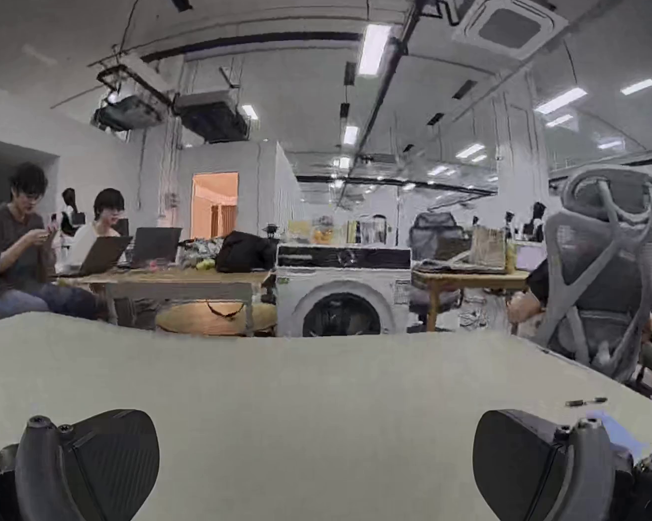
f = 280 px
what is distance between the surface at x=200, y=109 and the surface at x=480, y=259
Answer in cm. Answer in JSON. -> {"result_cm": 521}
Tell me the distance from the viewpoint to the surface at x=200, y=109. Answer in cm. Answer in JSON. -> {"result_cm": 442}
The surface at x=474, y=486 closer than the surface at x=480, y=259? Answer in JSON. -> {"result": true}
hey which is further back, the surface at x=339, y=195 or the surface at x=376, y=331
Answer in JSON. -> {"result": "surface at x=339, y=195"}
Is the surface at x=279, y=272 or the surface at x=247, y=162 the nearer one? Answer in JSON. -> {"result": "surface at x=279, y=272"}
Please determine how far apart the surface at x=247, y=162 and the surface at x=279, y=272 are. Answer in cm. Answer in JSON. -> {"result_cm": 543}
